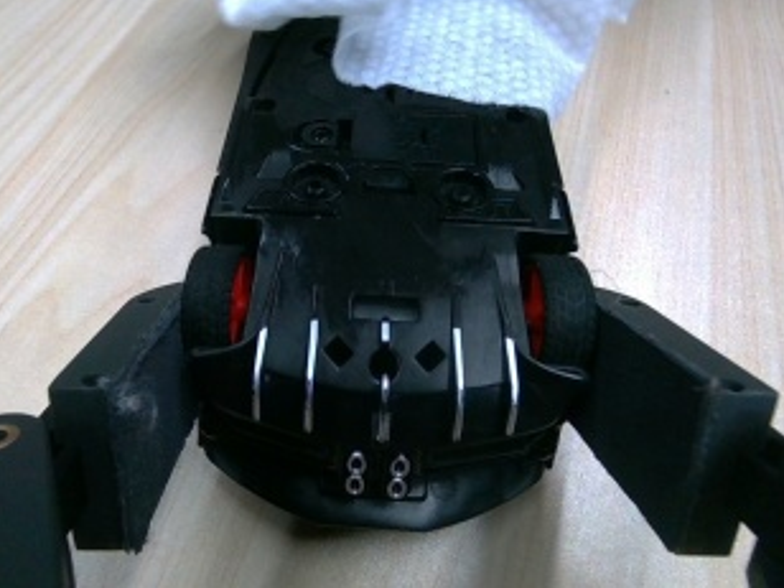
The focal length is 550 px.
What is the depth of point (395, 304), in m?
0.078
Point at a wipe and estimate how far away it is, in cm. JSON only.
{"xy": [479, 39], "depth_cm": 12.7}
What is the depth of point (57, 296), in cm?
13.5
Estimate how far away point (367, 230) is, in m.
0.086
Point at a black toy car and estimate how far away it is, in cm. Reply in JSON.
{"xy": [388, 314], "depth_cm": 7.7}
